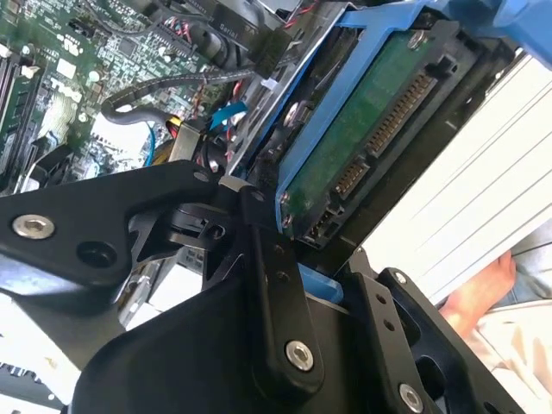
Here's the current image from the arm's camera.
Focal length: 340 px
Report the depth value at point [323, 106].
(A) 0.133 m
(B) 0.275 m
A
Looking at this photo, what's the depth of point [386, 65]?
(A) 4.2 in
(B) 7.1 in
A
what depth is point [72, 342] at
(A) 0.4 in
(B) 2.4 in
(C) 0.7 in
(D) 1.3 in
B
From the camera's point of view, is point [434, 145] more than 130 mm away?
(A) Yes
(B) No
B
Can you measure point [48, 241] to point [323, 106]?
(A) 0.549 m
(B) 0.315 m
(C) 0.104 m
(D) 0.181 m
C
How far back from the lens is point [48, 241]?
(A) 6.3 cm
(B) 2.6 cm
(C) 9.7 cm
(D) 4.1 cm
A
